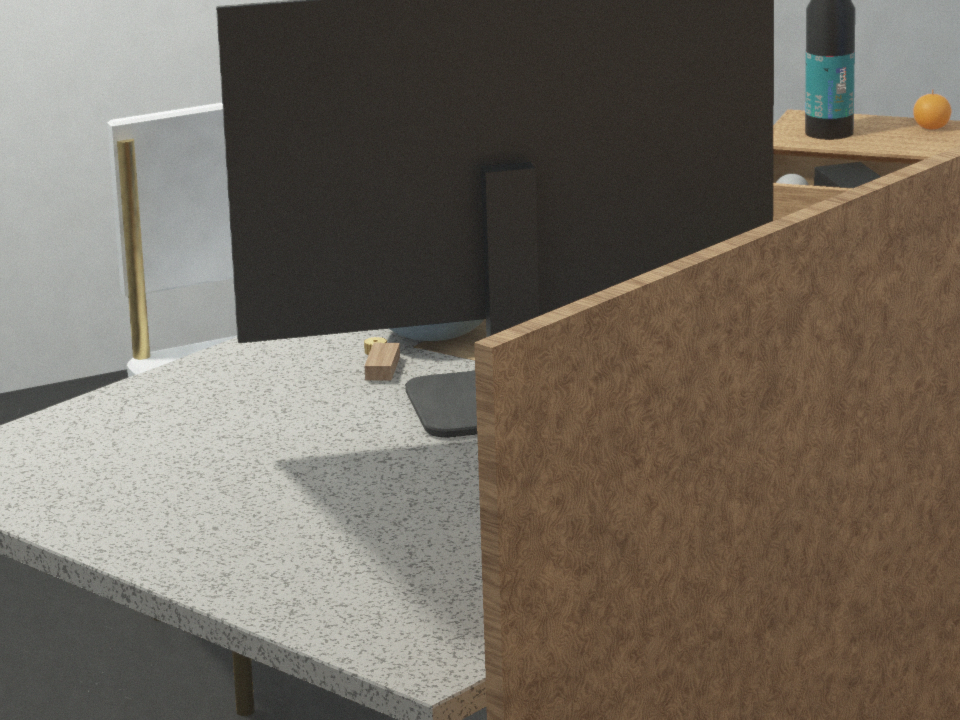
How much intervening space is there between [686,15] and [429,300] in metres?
0.417

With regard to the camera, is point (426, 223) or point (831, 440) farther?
point (426, 223)

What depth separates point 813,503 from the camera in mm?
2851

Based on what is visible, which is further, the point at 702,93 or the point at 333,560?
the point at 702,93

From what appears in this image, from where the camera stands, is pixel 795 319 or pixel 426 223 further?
pixel 426 223

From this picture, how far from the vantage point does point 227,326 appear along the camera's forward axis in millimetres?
6050

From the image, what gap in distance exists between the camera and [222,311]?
19.800 feet

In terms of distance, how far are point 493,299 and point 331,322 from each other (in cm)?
17.9

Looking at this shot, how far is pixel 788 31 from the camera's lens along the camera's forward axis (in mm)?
6417

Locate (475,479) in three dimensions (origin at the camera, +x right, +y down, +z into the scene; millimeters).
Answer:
(-5, 126, 3125)

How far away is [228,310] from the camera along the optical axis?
19.817 feet

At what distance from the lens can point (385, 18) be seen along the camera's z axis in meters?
3.139

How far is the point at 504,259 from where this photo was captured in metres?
3.232

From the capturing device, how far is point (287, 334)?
3.240 meters

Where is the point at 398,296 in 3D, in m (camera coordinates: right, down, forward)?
(-0.089, -0.069, 3.250)

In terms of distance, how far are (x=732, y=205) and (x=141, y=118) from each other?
1558 mm

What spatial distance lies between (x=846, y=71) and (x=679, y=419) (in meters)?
2.774

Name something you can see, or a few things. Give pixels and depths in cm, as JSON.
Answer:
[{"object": "block", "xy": [382, 361], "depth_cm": 341.0}]
